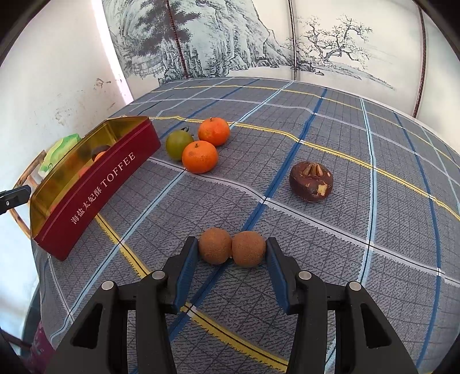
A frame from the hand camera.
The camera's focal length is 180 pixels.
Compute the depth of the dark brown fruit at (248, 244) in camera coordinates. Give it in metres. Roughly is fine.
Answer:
I'd estimate 0.11 m.
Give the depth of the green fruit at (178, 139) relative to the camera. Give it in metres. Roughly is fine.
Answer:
Roughly 0.19 m from the viewpoint.
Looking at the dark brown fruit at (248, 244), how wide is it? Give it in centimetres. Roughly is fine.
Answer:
My estimate is 2 cm.
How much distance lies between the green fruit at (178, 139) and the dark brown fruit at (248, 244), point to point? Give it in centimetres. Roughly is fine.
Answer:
Roughly 15 cm.
